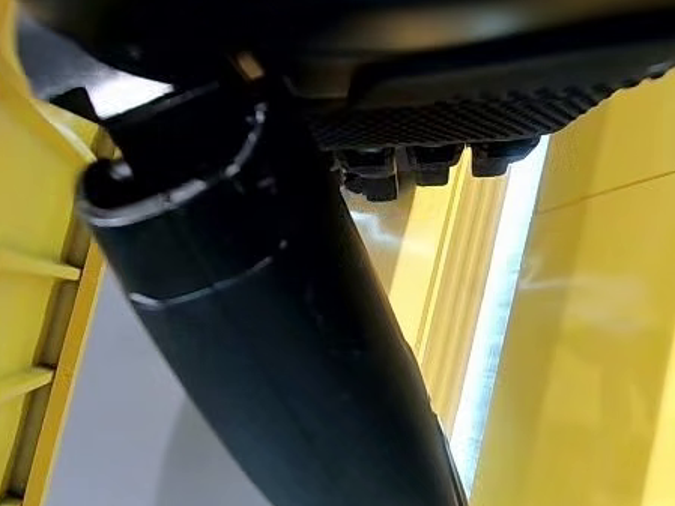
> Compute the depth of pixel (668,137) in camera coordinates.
The depth is 66.4 cm.
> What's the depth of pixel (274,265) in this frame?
Roughly 6.3 cm.
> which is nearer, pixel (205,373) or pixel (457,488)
Pixel (205,373) is nearer.
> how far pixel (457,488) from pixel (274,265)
It comes to 6.8 cm.
